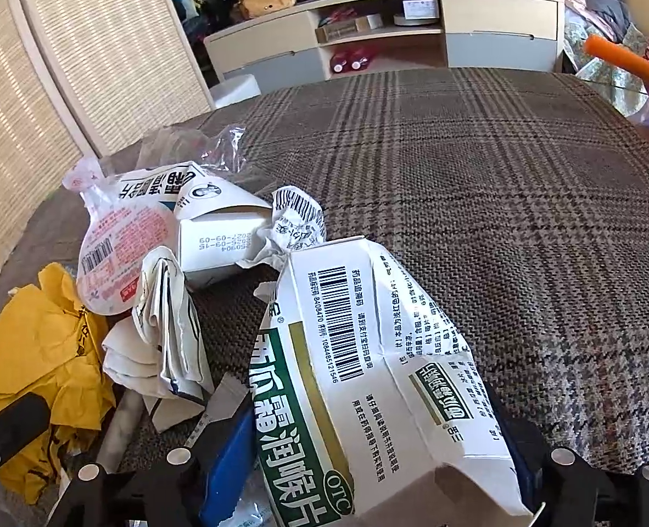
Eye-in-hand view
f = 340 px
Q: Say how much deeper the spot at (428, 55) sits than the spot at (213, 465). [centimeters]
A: Close to 124.3 centimetres.
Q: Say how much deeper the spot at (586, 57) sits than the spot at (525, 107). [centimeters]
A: Close to 59.4 centimetres.
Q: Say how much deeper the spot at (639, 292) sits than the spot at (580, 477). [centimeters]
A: Close to 6.2 centimetres.
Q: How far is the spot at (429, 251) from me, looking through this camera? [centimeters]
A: Somewhere near 16.3 centimetres.
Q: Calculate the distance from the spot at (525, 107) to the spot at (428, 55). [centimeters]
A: About 138.6 centimetres.
